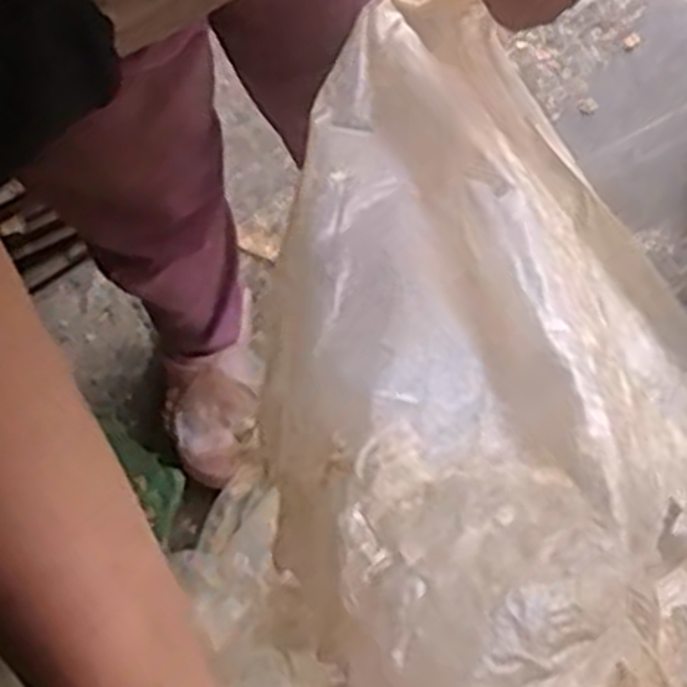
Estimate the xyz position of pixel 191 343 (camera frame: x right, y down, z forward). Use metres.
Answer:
(-0.170, -0.002, 1.206)

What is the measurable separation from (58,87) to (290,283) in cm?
21.4

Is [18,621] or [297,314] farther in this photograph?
[297,314]

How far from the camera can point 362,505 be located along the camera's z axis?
50.2 cm

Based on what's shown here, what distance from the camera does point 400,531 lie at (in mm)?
488

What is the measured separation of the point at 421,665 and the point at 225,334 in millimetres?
788

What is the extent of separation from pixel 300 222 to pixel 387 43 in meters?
0.153

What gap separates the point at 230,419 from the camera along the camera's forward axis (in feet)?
4.031

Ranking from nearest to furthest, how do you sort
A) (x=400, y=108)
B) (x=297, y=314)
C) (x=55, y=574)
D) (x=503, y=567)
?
1. (x=55, y=574)
2. (x=503, y=567)
3. (x=297, y=314)
4. (x=400, y=108)

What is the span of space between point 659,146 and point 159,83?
849 millimetres

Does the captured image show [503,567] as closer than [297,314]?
Yes

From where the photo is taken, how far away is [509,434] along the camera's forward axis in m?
0.534

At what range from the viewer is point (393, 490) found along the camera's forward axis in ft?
1.661

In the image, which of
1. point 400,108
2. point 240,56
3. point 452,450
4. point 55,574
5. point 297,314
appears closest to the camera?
point 55,574

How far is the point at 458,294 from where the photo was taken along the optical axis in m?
0.597

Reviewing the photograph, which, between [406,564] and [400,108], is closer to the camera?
[406,564]

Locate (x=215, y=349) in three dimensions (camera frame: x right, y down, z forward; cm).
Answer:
(-14.3, 0.5, 120.3)

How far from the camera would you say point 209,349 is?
1.202m

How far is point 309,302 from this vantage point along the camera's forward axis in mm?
609

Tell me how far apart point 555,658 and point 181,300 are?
0.767 meters

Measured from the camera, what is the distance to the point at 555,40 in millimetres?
1403

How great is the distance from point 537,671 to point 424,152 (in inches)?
14.71

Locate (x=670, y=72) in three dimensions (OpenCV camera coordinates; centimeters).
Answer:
(45.3, -37.6, 136.6)
